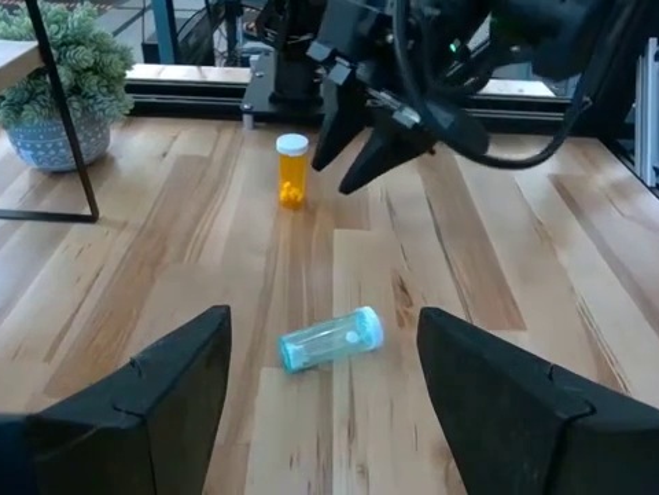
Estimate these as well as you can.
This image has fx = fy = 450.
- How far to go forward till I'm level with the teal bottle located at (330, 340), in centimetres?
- The teal bottle located at (330, 340): 14.3 cm.
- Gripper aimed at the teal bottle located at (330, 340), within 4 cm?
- no
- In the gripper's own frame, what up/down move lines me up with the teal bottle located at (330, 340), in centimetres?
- Shift 9.0 cm down.
